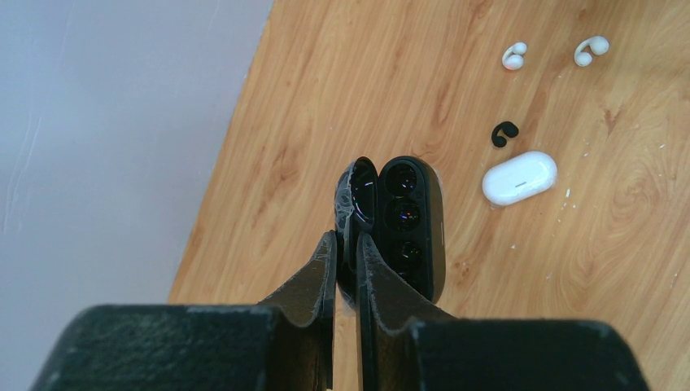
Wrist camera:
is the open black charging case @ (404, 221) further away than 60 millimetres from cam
Yep.

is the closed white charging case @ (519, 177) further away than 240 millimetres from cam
Yep.

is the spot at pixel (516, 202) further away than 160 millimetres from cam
Yep.

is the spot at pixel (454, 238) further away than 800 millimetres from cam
Nope.

